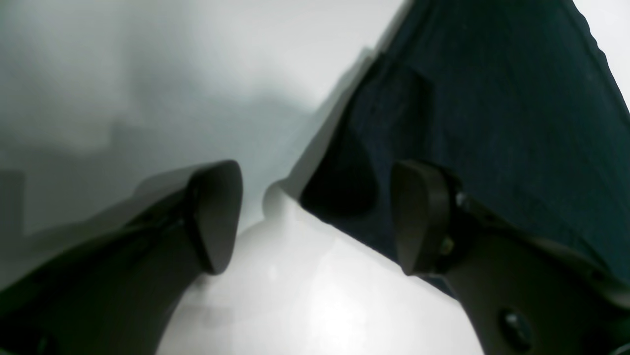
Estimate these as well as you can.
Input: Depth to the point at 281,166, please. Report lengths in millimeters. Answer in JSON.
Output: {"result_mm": 137}
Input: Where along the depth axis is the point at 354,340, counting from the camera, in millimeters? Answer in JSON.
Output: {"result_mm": 150}
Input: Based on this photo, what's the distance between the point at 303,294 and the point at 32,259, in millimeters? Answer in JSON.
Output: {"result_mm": 111}
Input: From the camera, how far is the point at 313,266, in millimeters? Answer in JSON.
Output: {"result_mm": 143}
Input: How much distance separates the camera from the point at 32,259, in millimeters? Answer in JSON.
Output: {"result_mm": 96}
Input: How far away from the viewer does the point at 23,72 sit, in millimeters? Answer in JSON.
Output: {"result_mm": 92}
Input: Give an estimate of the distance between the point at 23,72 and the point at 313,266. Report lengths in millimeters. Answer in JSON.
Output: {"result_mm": 141}
